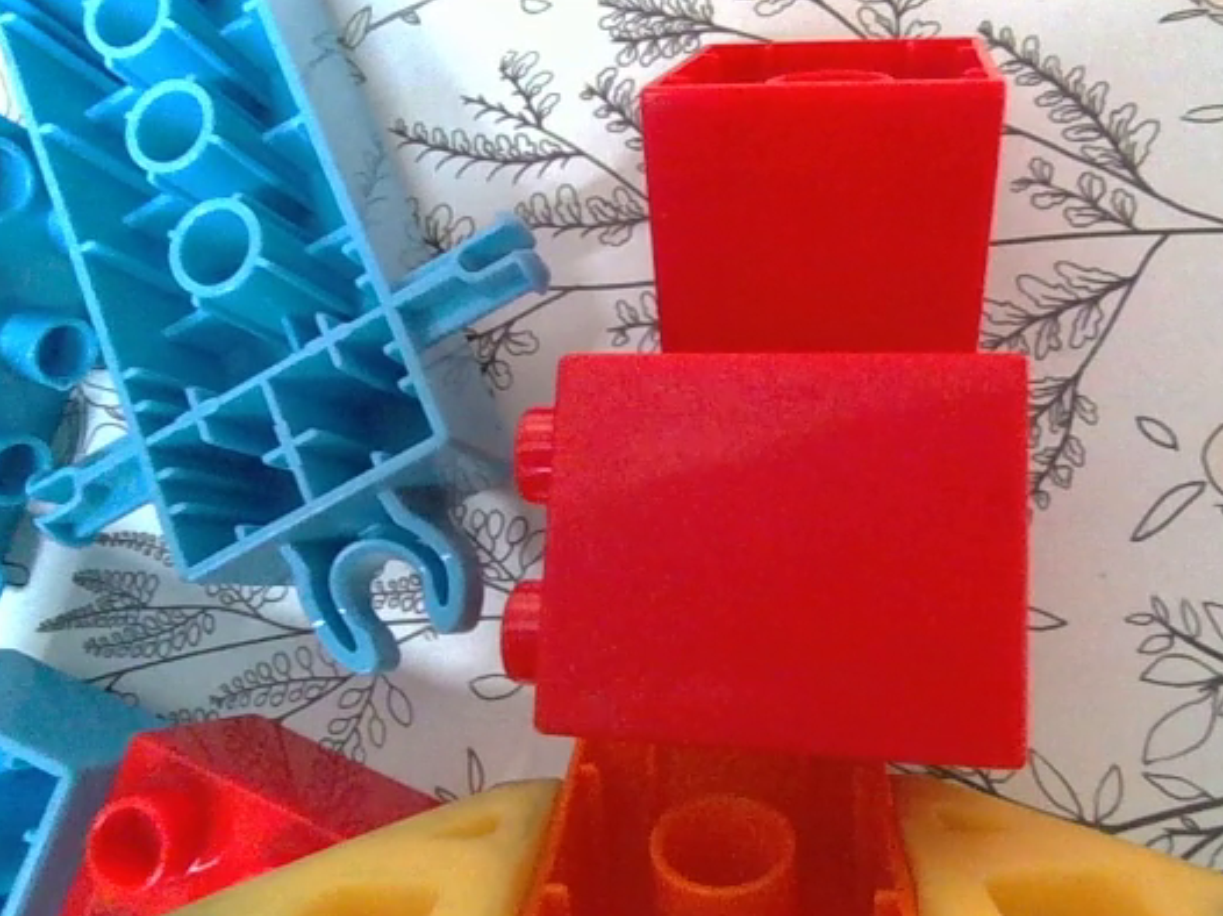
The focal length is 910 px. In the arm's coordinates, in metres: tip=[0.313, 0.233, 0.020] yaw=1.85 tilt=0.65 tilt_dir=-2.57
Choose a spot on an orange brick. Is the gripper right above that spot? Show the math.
Orange brick: pixel (719, 907)
Going straight down, the gripper lands at: (718, 821)
Error right in the picture ≈ 0.003 m
Error up in the picture ≈ -0.005 m
Picture right, in the arm's axes = (cos(yaw), sin(yaw)) = (cos(1.85), sin(1.85)) = (-0.276, 0.961)
Picture up, in the arm's axes = (-sin(yaw), cos(yaw)) = (-0.961, -0.276)
Move = error right × picture right + error up × picture up = 0.003 × (-0.276, 0.961) + (-0.005) × (-0.961, -0.276) = (0.004, 0.004) m
Goal = tip + move = (0.313, 0.233) + (0.004, 0.004) = (0.317, 0.237) m
Length of the move = √(0.004² + 0.004²) = 0.006 m
Lined up (within 0.02 m)? 0.006 < 0.02, so yes
